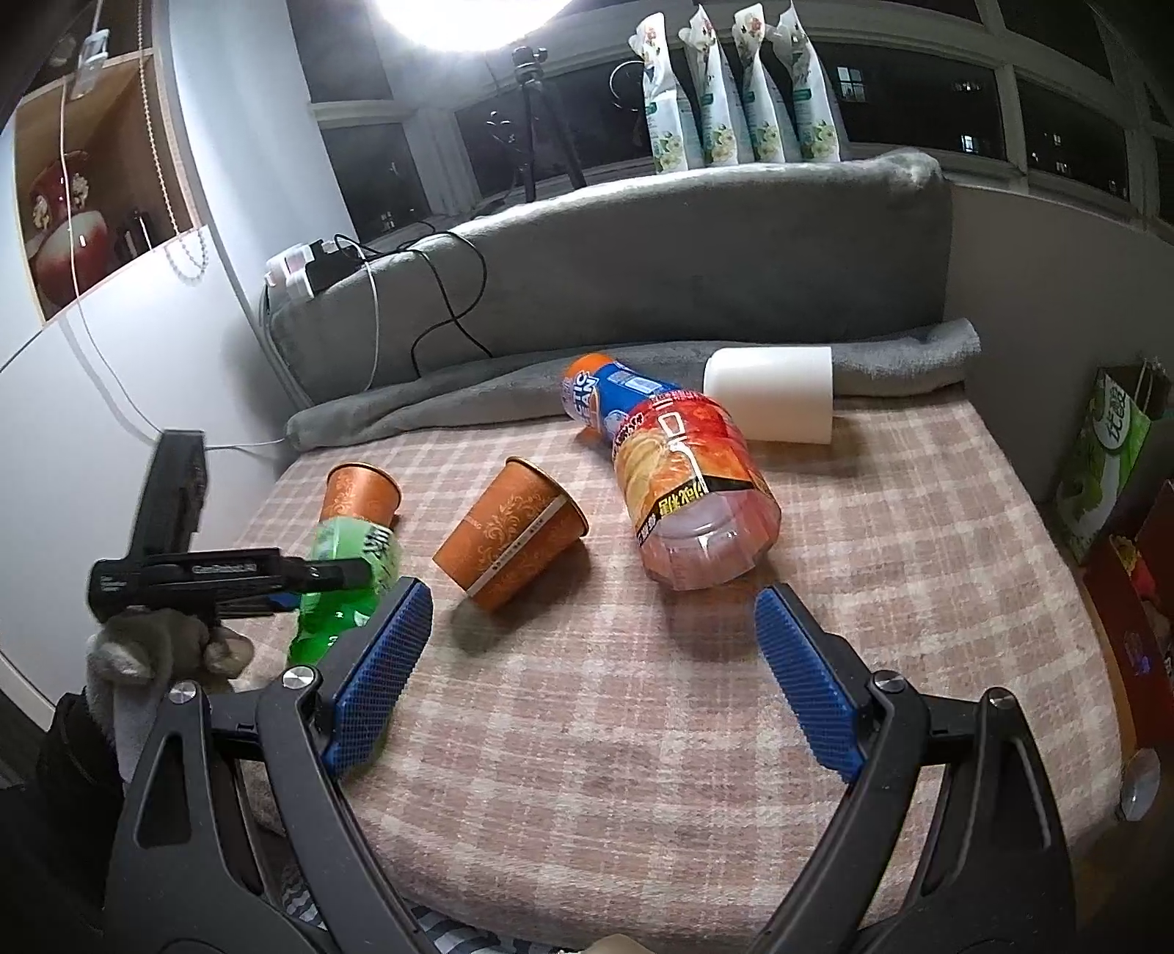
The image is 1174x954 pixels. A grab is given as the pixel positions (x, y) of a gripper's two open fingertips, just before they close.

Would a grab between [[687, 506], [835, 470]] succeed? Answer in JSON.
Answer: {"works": false, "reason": "finger_hits_object"}

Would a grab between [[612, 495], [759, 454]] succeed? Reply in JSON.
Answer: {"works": true}

